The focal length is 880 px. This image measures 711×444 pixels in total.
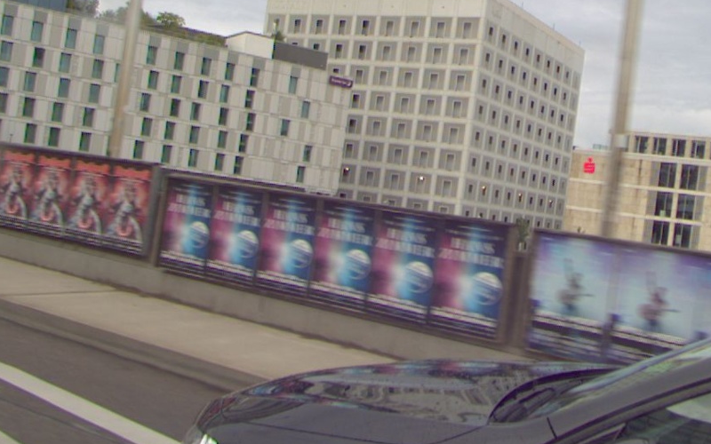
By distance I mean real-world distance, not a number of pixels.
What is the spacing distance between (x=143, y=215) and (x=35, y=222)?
166cm

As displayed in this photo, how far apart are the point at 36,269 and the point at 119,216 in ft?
4.43

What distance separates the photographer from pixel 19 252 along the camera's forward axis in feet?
33.4

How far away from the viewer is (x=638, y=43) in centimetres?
668

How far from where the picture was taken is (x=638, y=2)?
656 centimetres

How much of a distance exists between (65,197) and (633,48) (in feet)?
20.2

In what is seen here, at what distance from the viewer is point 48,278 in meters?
9.44

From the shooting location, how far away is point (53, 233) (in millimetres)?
9734

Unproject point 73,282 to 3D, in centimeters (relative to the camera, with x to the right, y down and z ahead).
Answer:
(-283, 58, 929)

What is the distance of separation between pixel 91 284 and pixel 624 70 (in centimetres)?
579

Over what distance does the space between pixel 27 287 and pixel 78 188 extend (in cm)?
126

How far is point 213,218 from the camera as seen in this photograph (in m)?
8.43

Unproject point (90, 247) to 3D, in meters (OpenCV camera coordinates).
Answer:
(-2.71, 0.24, 9.47)

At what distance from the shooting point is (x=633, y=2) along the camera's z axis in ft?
21.6

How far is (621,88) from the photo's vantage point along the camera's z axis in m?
6.59

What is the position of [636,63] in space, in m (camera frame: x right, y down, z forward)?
(2.20, -1.19, 6.60)

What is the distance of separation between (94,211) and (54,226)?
24.7 inches

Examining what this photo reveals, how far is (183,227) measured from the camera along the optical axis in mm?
8662
